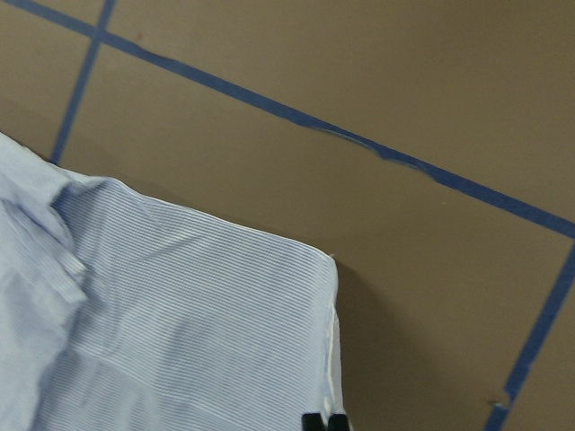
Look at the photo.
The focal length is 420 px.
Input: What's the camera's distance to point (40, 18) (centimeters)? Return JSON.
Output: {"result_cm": 36.2}
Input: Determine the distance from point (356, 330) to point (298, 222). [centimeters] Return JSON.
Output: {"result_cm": 9.1}
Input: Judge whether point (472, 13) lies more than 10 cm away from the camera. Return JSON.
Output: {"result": true}
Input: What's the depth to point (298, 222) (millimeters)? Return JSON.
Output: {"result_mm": 315}
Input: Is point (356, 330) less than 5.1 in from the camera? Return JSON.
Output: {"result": false}
